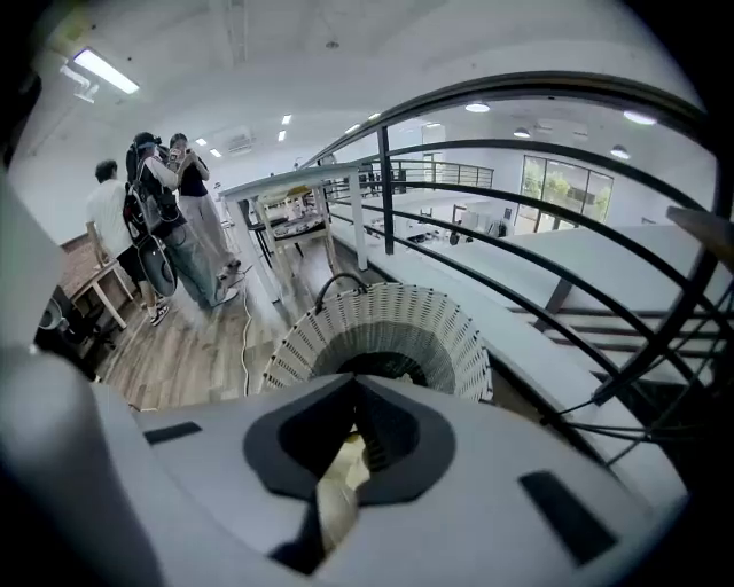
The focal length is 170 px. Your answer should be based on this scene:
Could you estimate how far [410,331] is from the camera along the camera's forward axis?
501 mm

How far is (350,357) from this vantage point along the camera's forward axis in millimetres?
531

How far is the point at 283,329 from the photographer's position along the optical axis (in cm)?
94.0

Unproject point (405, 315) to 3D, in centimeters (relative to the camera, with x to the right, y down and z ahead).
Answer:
(13.6, 6.6, 48.6)

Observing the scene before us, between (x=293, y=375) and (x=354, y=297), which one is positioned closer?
(x=293, y=375)

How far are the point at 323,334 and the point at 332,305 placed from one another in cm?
8.1

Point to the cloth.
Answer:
(336, 487)

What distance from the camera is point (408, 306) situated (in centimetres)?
47.1

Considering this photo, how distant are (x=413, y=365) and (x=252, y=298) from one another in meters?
1.234

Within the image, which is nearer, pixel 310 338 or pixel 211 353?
pixel 310 338

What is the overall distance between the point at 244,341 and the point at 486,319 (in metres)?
1.268

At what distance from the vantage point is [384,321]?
1.637 feet

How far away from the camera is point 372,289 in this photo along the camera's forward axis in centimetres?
44.1

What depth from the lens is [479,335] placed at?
0.978 ft

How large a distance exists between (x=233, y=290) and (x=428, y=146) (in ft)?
5.630

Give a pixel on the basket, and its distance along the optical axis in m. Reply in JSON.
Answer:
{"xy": [396, 322], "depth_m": 0.499}

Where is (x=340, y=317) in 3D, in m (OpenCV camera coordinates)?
(-0.046, 0.063, 0.444)

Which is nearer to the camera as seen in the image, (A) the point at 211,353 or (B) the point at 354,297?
(B) the point at 354,297

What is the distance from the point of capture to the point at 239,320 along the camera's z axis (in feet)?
3.391
